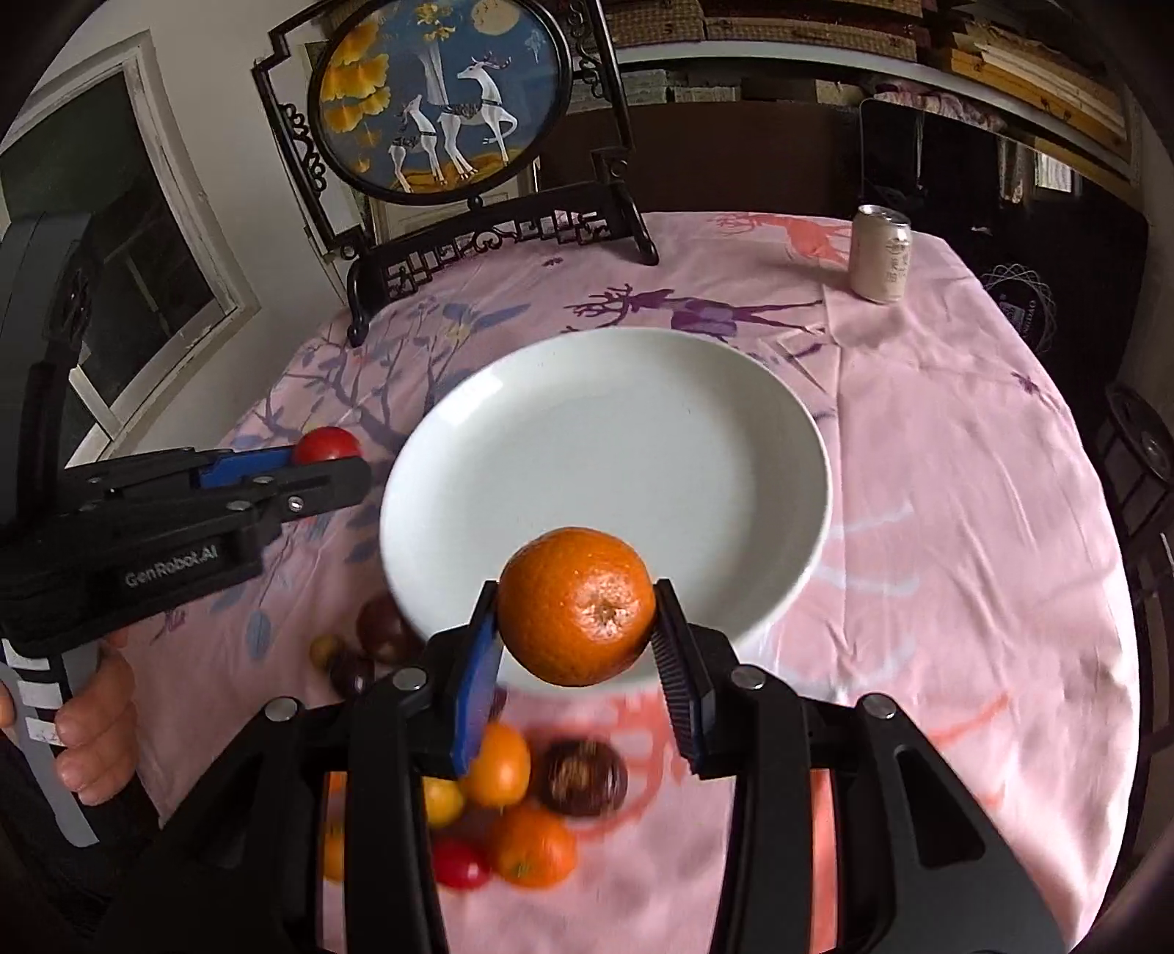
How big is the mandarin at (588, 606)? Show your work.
True size ≈ 3.9 cm
Edge pixels: (497, 606), (654, 606)
Size in the image = 654 - 497 = 157 px
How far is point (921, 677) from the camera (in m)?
0.154
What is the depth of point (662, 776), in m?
0.164
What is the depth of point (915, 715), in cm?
14.4
